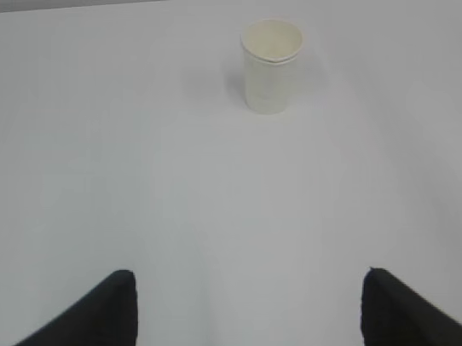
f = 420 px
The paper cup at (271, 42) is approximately 5.6 cm in width.
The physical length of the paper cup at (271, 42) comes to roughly 10.4 cm.
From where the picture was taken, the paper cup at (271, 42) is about 49.2 cm away.
